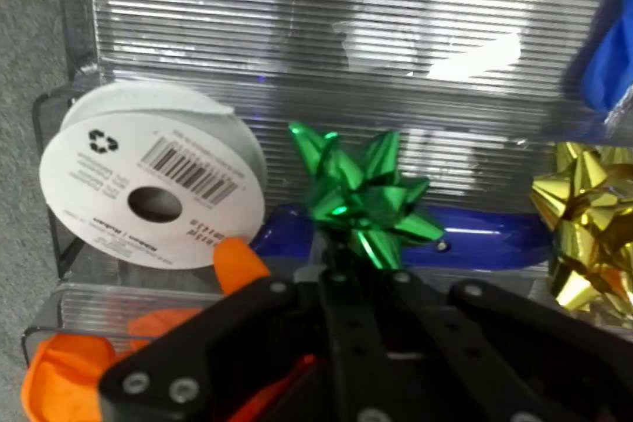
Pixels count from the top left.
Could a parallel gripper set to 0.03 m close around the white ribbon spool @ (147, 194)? No.
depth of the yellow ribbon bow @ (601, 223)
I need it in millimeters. 155 mm.
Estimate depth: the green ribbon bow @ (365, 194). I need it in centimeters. 13.8 cm.
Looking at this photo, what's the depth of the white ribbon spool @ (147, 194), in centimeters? 15.6 cm.
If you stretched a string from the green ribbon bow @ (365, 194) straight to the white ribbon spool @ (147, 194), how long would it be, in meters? 0.077 m.
